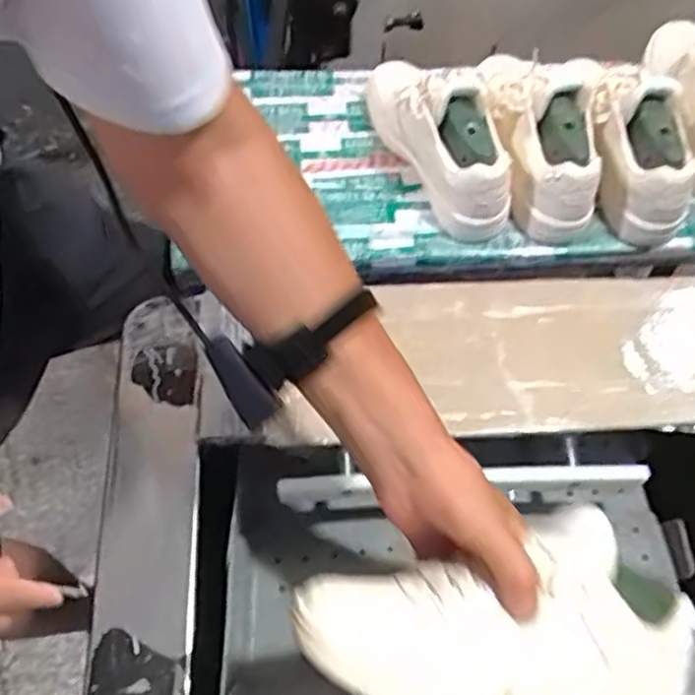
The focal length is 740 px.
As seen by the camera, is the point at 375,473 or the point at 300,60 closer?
the point at 375,473

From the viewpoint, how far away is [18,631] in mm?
1008

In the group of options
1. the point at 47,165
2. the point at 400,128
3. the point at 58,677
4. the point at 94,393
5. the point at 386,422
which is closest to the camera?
the point at 386,422

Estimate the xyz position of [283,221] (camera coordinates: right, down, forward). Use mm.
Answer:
(-40, -78, 457)

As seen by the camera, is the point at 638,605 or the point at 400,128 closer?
the point at 638,605

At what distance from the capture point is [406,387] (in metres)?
0.493

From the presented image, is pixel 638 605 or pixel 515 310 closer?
pixel 638 605

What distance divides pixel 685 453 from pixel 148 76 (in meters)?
0.560

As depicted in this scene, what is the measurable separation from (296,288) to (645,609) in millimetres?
314

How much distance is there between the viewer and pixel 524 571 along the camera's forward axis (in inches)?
18.09

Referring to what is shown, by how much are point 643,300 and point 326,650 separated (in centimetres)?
47.0

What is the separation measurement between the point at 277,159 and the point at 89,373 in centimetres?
119.3

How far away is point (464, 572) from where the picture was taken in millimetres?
483

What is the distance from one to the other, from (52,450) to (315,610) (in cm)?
115.6

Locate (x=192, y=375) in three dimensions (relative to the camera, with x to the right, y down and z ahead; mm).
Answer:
(-140, 25, 668)

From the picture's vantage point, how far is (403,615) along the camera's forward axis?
1.520 feet

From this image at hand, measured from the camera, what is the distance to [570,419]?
651 millimetres

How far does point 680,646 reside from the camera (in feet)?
1.648

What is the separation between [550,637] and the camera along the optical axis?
464 mm

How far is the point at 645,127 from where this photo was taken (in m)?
0.804

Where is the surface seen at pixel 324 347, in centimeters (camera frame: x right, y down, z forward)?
(-1.5, 0.0, 47.9)

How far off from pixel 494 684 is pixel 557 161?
0.550m

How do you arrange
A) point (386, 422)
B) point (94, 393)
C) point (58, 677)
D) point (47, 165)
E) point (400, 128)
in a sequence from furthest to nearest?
1. point (94, 393)
2. point (58, 677)
3. point (400, 128)
4. point (47, 165)
5. point (386, 422)
